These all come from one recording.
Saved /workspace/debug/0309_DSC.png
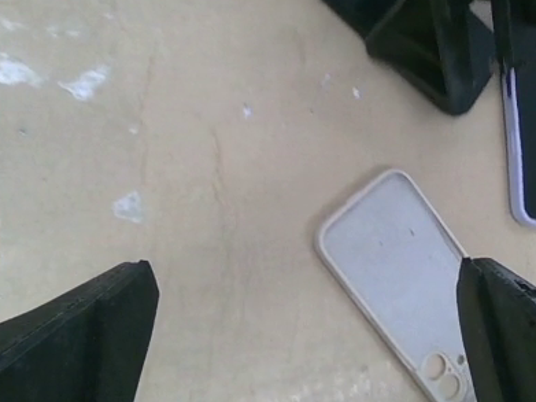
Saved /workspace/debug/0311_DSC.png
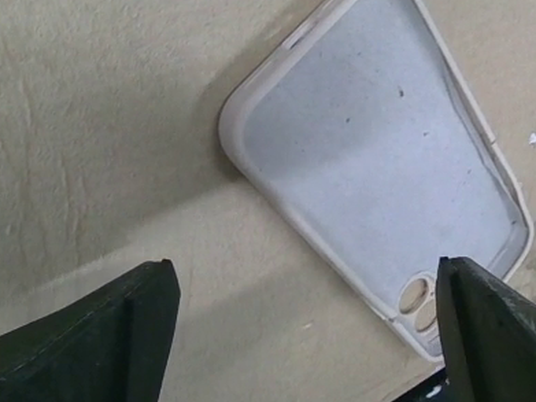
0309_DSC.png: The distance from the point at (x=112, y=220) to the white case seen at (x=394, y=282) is 7 inches.
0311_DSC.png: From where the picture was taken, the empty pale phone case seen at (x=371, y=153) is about 8 inches away.
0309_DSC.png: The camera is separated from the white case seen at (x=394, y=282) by 14 inches.
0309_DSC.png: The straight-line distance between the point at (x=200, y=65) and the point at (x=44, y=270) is 5 inches.
